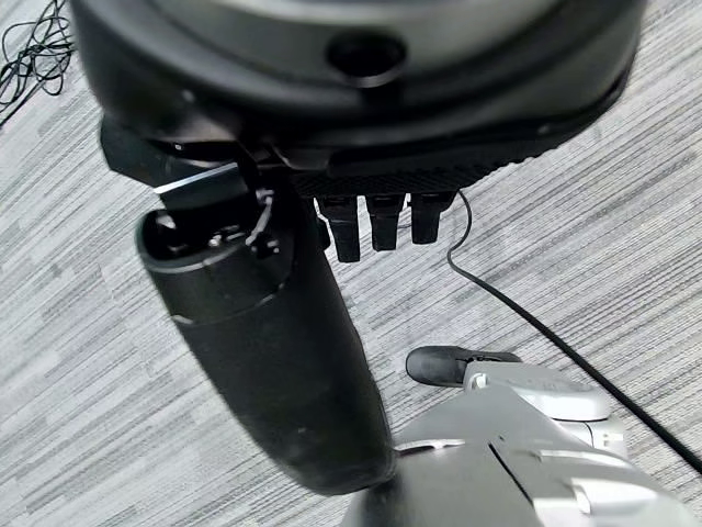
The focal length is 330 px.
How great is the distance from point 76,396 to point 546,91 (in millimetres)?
1112

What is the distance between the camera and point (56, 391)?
2.798 ft

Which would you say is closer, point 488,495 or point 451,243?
point 488,495

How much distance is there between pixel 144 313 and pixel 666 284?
1.04 m

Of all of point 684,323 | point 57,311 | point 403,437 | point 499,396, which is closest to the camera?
point 403,437

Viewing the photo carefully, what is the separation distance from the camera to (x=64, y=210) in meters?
0.89

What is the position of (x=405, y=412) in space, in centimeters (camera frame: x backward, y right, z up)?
(-61.6, 10.6, -26.1)

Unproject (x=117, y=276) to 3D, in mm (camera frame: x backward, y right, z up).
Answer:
(-805, -564, -7)

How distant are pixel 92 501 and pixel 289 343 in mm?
1082

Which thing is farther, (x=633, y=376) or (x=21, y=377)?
(x=21, y=377)

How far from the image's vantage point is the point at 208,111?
1.95 inches

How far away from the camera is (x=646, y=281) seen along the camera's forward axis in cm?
55.7

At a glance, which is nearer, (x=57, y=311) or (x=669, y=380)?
(x=669, y=380)

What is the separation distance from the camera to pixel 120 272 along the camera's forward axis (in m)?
0.80

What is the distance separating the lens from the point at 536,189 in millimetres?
606

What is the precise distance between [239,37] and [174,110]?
0.01 metres

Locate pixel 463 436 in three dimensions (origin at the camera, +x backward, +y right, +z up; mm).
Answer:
(-209, 73, -104)

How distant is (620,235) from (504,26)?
0.70 metres

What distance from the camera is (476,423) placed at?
230mm

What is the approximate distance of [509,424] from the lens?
228 mm

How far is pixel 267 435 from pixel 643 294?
707 mm

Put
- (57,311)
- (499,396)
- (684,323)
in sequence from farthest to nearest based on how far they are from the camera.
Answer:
1. (57,311)
2. (684,323)
3. (499,396)

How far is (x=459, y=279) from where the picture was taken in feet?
2.02
